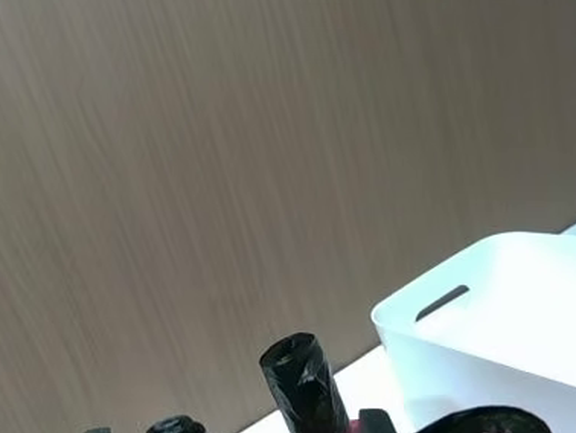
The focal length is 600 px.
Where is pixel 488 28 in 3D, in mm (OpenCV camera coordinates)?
(231, -219, 743)

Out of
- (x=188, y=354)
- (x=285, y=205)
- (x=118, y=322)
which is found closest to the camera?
(x=118, y=322)

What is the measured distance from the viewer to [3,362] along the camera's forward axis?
0.475 metres

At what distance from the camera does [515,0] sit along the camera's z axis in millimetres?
763

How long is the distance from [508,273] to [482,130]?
0.692 feet

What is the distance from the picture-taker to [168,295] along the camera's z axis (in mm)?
554

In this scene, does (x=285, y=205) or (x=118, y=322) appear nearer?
(x=118, y=322)

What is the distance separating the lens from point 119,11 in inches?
19.92

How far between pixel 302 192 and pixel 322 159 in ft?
0.136

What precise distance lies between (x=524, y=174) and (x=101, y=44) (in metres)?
0.557

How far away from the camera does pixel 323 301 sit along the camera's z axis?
0.654 metres

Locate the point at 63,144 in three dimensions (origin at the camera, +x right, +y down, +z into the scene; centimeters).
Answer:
(-18.9, -6.1, 48.9)

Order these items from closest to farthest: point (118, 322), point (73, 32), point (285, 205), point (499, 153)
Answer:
1. point (73, 32)
2. point (118, 322)
3. point (285, 205)
4. point (499, 153)

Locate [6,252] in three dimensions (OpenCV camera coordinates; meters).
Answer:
(-0.232, 0.029, 0.470)

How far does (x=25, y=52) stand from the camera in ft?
1.531

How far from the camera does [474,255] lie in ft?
1.995

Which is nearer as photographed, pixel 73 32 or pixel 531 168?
pixel 73 32

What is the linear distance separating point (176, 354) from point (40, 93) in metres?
0.267

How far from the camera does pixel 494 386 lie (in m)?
0.432

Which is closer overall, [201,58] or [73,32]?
[73,32]

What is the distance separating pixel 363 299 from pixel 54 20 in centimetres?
42.7

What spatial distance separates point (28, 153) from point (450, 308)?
411mm

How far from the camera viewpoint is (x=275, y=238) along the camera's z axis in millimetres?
612
